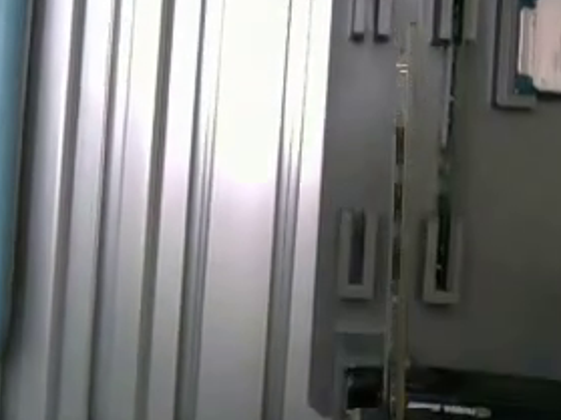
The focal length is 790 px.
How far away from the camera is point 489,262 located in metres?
0.35

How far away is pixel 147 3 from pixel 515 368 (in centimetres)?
23.1

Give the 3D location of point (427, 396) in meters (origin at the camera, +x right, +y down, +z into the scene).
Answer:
(0.052, 0.065, 0.284)

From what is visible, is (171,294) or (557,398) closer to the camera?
(557,398)

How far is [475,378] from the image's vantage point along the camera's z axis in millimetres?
307

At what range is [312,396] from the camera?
36.2cm

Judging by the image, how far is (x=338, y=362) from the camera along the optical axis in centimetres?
33.3

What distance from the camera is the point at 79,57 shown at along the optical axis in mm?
357

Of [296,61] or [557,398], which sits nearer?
[557,398]

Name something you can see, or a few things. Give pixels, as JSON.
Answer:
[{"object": "ram", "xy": [397, 218]}]

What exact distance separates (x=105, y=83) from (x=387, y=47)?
0.13 m

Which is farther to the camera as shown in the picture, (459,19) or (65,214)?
(65,214)

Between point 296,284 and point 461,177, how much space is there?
0.09 metres

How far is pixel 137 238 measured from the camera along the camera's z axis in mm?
363

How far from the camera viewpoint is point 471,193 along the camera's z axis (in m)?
0.35

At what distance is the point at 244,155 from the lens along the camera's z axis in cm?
35.9

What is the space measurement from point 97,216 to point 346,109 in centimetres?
12.1

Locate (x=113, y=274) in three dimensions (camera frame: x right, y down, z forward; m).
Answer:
(-0.074, 0.028, 0.365)
